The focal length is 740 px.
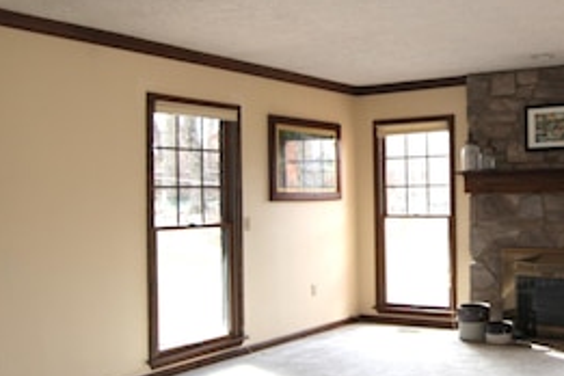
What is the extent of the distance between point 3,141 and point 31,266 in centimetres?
76

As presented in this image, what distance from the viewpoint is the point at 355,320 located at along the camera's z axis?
727cm

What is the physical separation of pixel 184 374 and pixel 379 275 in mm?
2356

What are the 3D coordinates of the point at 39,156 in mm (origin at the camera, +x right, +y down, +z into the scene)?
(-1416, -190, 4909)

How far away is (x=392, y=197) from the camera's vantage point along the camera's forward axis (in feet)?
23.7

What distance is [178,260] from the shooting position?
579 cm

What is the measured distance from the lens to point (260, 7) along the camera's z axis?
4.41 m

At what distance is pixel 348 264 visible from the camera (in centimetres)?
730

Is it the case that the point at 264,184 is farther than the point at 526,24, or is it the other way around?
the point at 264,184

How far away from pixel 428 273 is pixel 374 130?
1.49 meters

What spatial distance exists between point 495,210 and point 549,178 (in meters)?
0.62

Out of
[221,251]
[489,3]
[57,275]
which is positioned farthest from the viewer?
[221,251]

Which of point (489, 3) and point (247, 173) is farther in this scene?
point (247, 173)

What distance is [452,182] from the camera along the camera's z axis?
6.76m

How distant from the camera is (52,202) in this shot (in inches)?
195

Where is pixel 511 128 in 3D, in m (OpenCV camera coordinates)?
(2.00, -0.53, 6.23)

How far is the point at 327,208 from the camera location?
705 centimetres

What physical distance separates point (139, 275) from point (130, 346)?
48cm

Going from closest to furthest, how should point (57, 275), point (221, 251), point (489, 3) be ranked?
point (489, 3)
point (57, 275)
point (221, 251)

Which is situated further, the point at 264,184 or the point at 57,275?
the point at 264,184

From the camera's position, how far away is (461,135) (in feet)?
21.9

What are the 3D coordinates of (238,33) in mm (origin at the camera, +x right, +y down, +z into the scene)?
(-263, -1036, 5129)

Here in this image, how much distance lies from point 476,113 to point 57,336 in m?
3.74
